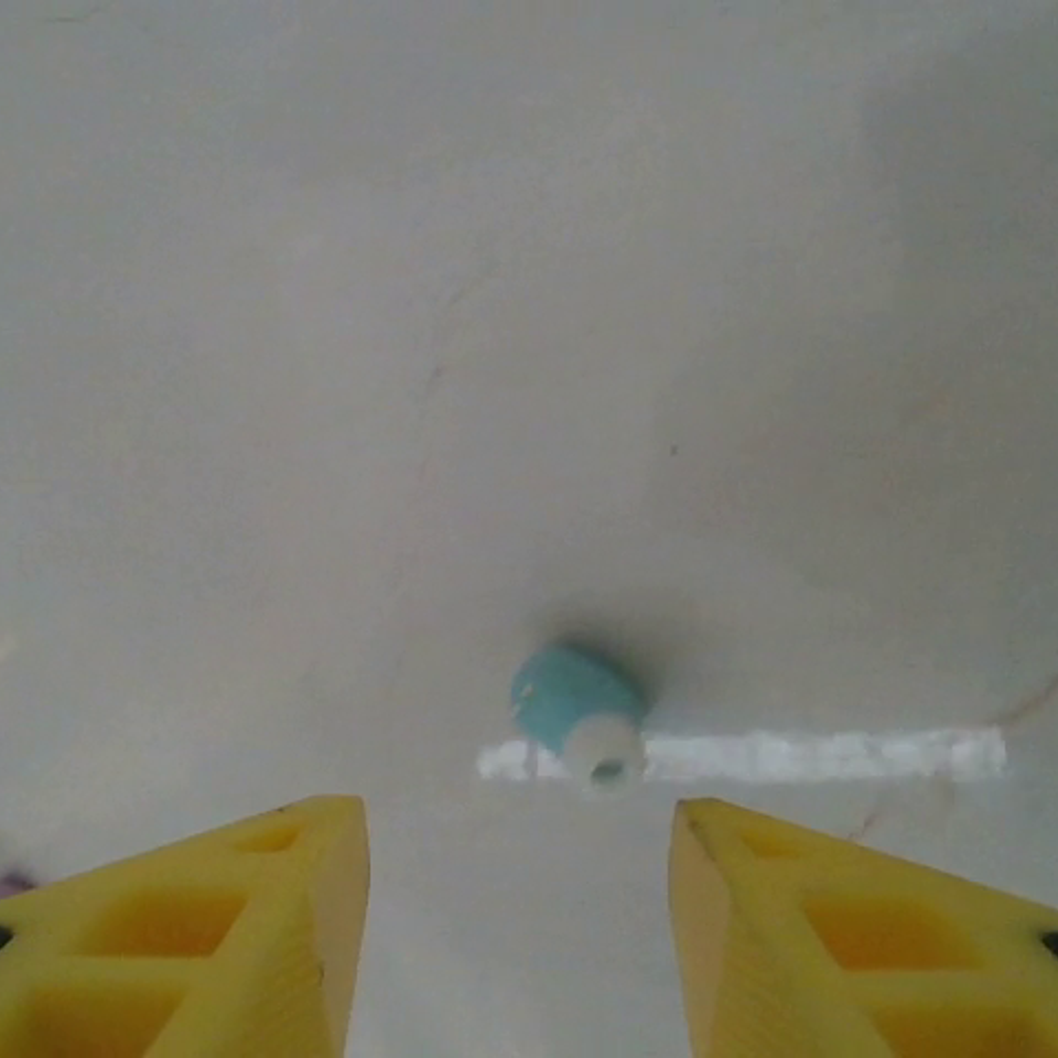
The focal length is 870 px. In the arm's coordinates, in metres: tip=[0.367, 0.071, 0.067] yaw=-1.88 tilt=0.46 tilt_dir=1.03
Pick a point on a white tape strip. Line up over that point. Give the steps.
White tape strip: at (796, 757)
Spot straight below the gripper: (652, 647)
Gap right in the picture ≈ 0.023 m
Gap up in the picture ≈ -0.014 m
Picture right, in the arm's axes = (cos(yaw), sin(yaw)) = (cos(-1.88), sin(-1.88)) = (-0.304, -0.953)
Picture up, in the arm's axes = (-sin(yaw), cos(yaw)) = (0.953, -0.304)
Move = gap right · picture right + gap up · picture up = 0.023 · (-0.304, -0.953) + (-0.014) · (0.953, -0.304) = (-0.020, -0.018) m
Target = tip + move = (0.367, 0.071) + (-0.020, -0.018) = (0.347, 0.053) m
Length of the move = √((-0.020)² + (-0.018)²) = 0.027 m
Already lined up (within 0.02 m)? 0.027 ≥ 0.02, so no
